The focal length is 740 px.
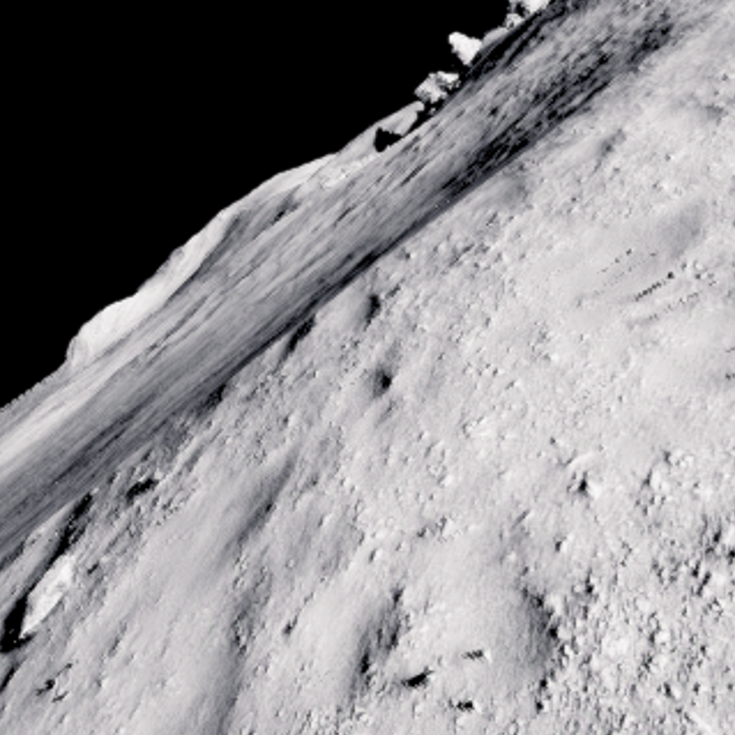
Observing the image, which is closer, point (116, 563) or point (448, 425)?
point (448, 425)

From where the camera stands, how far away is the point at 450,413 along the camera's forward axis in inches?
223

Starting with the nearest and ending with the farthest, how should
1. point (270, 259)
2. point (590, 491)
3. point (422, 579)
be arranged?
point (590, 491) < point (422, 579) < point (270, 259)

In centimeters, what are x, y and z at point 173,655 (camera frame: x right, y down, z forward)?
(-136, 197, 572)

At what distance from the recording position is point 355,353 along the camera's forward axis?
7.20 m

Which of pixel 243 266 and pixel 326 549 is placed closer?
pixel 326 549

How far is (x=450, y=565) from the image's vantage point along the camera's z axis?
4653 mm

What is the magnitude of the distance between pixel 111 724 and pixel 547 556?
3.35 metres

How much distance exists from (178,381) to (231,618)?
8.91 metres

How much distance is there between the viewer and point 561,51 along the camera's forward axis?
75.6ft

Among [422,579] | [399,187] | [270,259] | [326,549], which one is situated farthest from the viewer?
[270,259]

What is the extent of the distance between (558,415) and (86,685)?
4117 mm

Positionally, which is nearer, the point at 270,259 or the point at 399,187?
the point at 399,187

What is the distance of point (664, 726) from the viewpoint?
3.34 metres

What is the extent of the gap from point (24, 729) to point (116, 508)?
7.26ft

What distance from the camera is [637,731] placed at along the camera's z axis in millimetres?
3392

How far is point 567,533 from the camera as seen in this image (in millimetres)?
4299

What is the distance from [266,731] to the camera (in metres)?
4.68

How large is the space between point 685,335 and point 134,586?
4917 millimetres

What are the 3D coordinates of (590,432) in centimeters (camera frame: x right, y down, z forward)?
(142, 37, 478)

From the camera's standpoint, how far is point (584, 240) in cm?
659

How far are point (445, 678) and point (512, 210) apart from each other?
16.5 feet

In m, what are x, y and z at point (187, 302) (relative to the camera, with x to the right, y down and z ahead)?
(-6.55, -2.54, 27.16)
